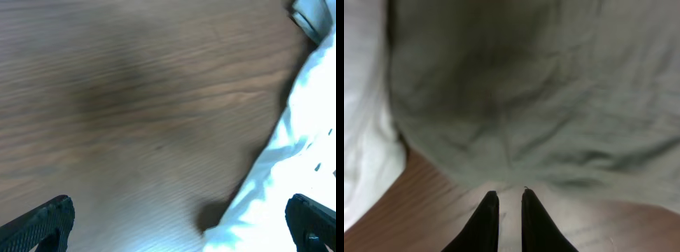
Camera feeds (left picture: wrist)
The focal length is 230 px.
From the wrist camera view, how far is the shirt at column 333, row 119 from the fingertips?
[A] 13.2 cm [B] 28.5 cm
B
